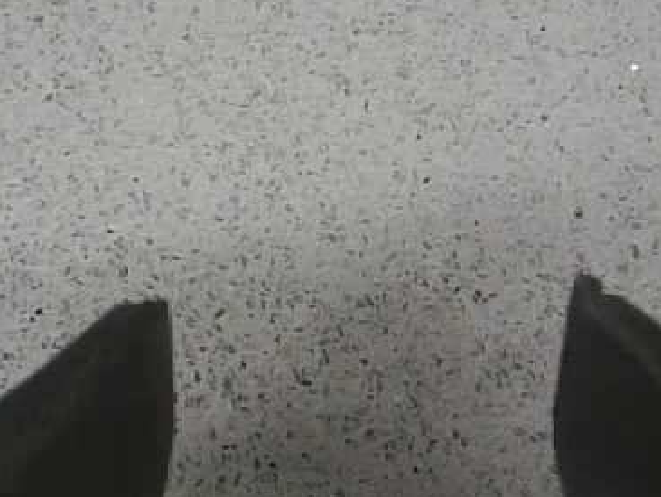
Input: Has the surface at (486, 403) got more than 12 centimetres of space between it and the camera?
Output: yes
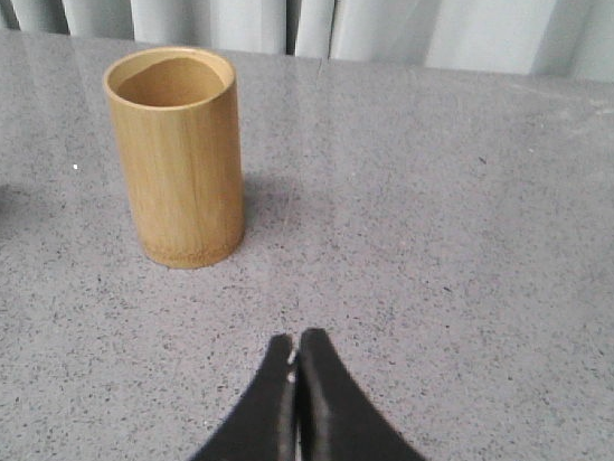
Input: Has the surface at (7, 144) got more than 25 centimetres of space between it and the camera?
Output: yes
